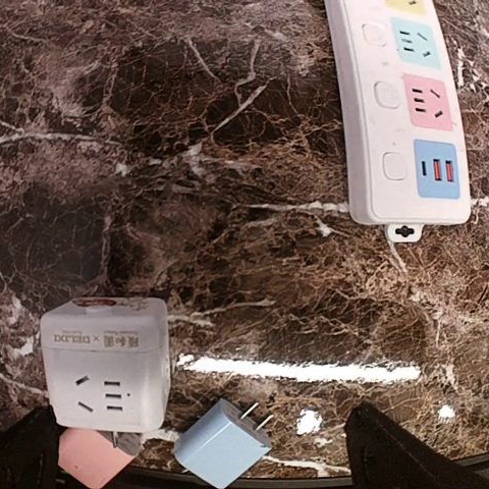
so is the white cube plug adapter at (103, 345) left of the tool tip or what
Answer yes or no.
Yes.

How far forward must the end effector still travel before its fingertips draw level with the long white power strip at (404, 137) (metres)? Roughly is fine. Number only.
0.12

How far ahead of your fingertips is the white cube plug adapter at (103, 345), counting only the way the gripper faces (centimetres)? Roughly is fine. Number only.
5

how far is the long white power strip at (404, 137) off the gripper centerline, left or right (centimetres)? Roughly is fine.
right by 11

